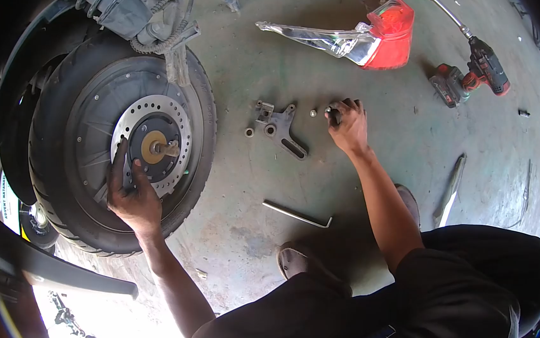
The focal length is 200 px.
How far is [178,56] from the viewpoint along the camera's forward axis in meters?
0.239

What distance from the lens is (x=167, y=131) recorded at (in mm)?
309

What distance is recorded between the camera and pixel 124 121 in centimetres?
22.0

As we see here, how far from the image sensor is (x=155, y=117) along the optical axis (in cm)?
27.7

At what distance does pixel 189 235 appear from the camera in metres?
0.559

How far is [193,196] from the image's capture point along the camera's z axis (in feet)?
1.443

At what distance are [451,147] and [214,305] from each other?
0.911m

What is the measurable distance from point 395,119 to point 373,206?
23.4 cm

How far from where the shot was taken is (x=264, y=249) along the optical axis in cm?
50.9

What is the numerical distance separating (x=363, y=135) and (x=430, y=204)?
286 mm

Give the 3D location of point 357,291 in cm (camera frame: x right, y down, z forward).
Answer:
(26.0, 36.2, 45.8)

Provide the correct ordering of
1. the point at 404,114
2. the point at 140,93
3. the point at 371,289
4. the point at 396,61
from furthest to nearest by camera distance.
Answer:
the point at 371,289, the point at 404,114, the point at 396,61, the point at 140,93

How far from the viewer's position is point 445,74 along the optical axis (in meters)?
0.282

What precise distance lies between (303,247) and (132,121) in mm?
468

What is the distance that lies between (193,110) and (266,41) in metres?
0.269

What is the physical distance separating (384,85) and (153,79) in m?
0.508

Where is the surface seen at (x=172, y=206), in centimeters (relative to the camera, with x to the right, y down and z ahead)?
(-21.4, 8.0, 38.8)

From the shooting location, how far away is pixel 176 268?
0.877ft

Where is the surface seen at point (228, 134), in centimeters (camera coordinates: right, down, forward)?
(-10.9, -9.0, 50.1)

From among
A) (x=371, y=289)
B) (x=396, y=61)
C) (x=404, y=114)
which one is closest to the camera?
(x=396, y=61)

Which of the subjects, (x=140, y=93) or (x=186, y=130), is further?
(x=186, y=130)

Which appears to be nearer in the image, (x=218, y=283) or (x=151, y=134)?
(x=151, y=134)

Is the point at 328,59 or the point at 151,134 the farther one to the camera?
the point at 328,59
